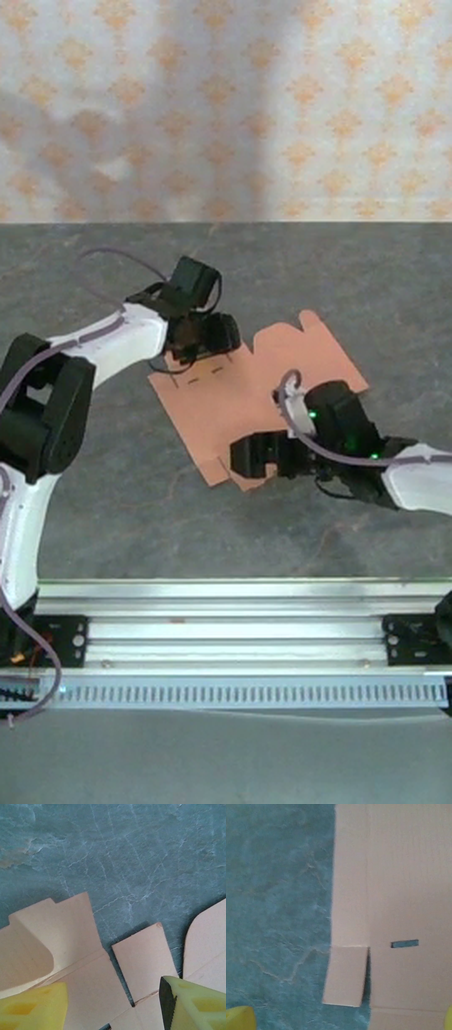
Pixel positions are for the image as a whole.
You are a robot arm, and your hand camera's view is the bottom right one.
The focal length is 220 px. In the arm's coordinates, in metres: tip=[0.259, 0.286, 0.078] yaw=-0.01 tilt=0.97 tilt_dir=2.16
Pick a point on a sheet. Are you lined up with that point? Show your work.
Sheet: at (423, 886)
Going straight down, the gripper lands at: (408, 1010)
Offset right in the image ~ 0.018 m
Offset up in the image ~ 0.080 m
Image right, in the arm's axes = (cos(yaw), sin(yaw)) = (cos(-0.01), sin(-0.01)) = (1.000, -0.010)
Image up, in the arm's axes = (-sin(yaw), cos(yaw)) = (0.010, 1.000)
Move = offset right * image right + offset up * image up = 0.018 * (1.000, -0.010) + 0.080 * (0.010, 1.000) = (0.019, 0.080) m
Target = tip + move = (0.259, 0.286) + (0.019, 0.080) = (0.278, 0.366) m
Length of the move = sqrt(0.019**2 + 0.080**2) = 0.082 m
Lined up (within 0.02 m)? 0.082 >= 0.02, so no
